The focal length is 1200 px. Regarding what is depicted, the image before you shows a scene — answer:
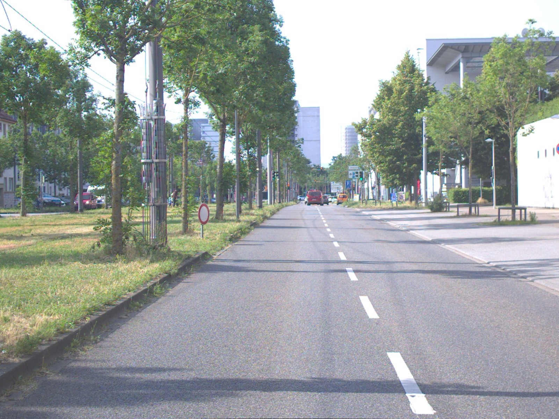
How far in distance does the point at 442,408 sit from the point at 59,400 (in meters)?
2.69

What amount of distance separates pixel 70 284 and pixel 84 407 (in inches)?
301

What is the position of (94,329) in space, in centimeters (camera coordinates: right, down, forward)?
(-183, 118, 1191)

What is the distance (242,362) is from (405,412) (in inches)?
99.5

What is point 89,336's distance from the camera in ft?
38.1

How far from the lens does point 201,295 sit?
54.5 ft

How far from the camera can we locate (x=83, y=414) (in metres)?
8.04

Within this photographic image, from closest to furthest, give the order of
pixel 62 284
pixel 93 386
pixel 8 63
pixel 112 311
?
pixel 93 386 → pixel 112 311 → pixel 62 284 → pixel 8 63

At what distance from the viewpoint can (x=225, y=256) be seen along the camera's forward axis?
2509 cm

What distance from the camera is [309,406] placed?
8.27 meters

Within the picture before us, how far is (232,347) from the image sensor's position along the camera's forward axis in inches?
440

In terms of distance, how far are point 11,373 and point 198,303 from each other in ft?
21.8

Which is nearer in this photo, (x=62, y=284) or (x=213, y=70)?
(x=62, y=284)

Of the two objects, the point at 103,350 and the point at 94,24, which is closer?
the point at 103,350

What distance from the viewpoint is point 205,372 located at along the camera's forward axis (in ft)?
32.2

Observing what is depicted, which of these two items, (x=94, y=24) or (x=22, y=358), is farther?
(x=94, y=24)

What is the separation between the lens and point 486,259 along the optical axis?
25.4m

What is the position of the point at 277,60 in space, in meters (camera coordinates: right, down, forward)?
(-0.08, -5.64, 45.54)

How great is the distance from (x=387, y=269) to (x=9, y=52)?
137 ft

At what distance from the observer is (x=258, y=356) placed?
10628 mm

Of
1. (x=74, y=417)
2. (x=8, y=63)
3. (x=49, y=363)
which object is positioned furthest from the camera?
(x=8, y=63)

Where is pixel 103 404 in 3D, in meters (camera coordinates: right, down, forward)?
(-1.22, 1.35, 8.30)

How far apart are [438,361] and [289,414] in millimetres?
2784
